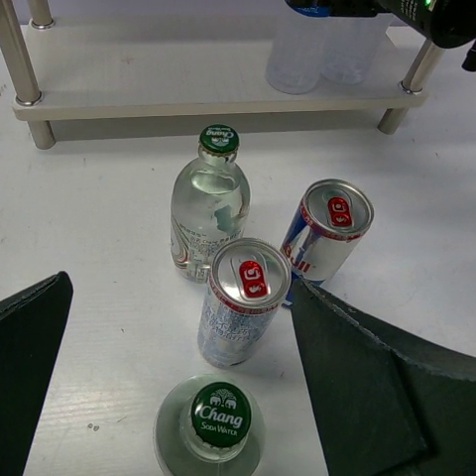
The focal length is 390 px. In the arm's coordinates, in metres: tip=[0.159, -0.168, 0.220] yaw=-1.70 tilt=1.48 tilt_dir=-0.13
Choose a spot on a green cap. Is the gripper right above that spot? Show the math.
Green cap: at (221, 409)
Spot straight below the gripper: (163, 403)
Offset right in the image ≈ 0.022 m
Offset up in the image ≈ -0.035 m
Image right, in the arm's axes = (cos(yaw), sin(yaw)) = (cos(-1.70), sin(-1.70)) = (-0.129, -0.992)
Image up, in the arm's axes = (-sin(yaw), cos(yaw)) = (0.992, -0.129)
Move = offset right × image right + offset up × image up = 0.022 × (-0.129, -0.992) + (-0.035) × (0.992, -0.129) = (-0.038, -0.017) m
Target = tip + move = (0.159, -0.168) + (-0.038, -0.017) = (0.121, -0.185) m
Distance to move = √((-0.038)² + (-0.017)²) = 0.042 m
Lined up (within 0.02 m)? 0.042 ≥ 0.02, so no
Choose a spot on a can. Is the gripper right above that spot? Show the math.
Can: at (250, 273)
Spot straight below the gripper: (163, 403)
Offset right in the image ≈ 0.047 m
Offset up in the image ≈ 0.054 m
Image right, in the arm's axes = (cos(yaw), sin(yaw)) = (cos(-1.70), sin(-1.70)) = (-0.129, -0.992)
Image up, in the arm's axes = (-sin(yaw), cos(yaw)) = (0.992, -0.129)
Move = offset right × image right + offset up × image up = 0.047 × (-0.129, -0.992) + 0.054 × (0.992, -0.129) = (0.048, -0.054) m
Target = tip + move = (0.159, -0.168) + (0.048, -0.054) = (0.207, -0.222) m
Distance to move = √(0.048² + (-0.054)²) = 0.072 m
Lined up (within 0.02 m)? 0.072 ≥ 0.02, so no
